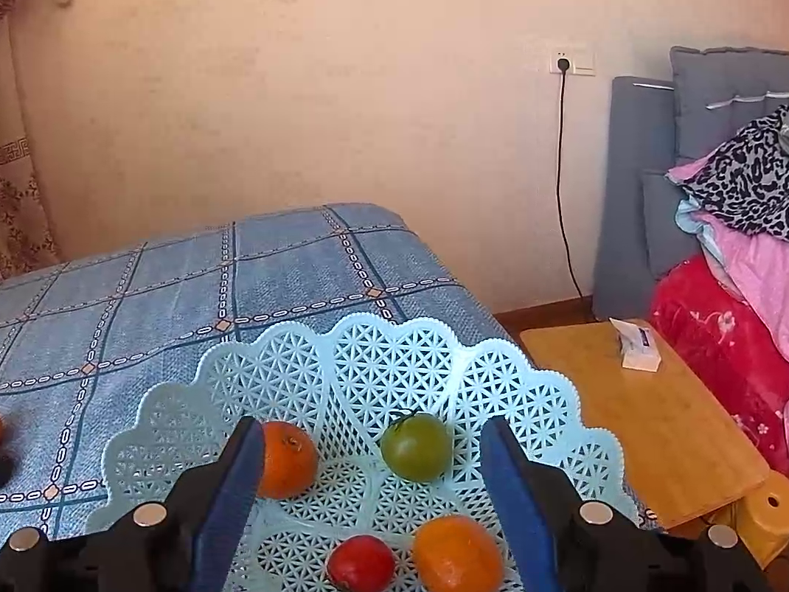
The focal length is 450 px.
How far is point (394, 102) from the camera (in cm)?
110.1
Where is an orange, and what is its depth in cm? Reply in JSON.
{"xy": [290, 460], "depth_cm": 20.2}
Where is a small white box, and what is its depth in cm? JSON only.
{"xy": [640, 349], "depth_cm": 88.7}
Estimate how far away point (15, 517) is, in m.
0.201
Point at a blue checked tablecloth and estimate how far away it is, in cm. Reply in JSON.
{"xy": [138, 301], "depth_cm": 41.3}
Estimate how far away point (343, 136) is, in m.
1.121
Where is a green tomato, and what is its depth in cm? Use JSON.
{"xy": [416, 447], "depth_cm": 20.5}
